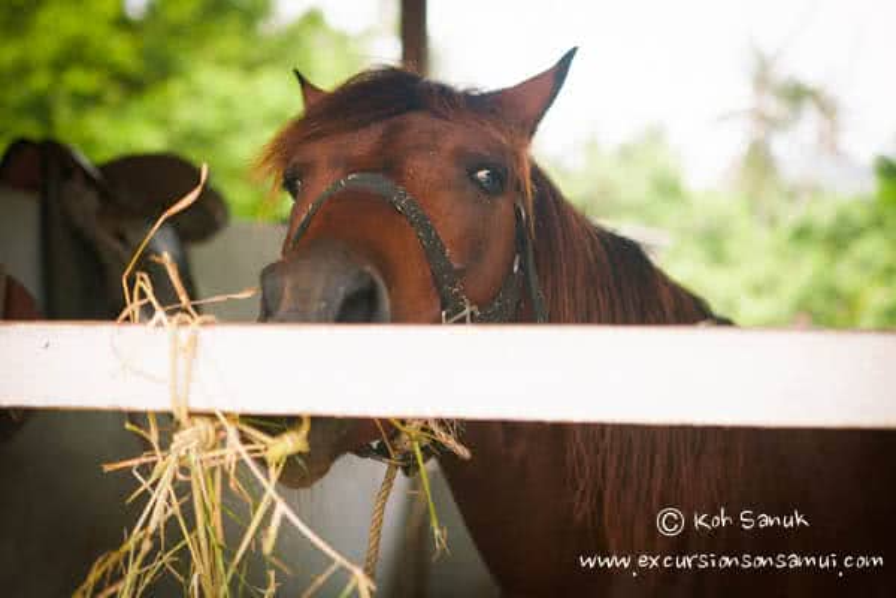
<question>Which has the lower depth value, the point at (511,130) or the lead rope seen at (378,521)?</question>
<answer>Looks like the lead rope seen at (378,521).</answer>
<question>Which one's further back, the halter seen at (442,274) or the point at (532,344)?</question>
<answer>The halter seen at (442,274), I'd say.</answer>
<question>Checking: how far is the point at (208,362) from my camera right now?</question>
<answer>Its depth is about 63.8 cm.</answer>
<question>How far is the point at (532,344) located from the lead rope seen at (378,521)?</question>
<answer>They're about 27.0 cm apart.</answer>
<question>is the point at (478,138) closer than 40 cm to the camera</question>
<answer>No</answer>
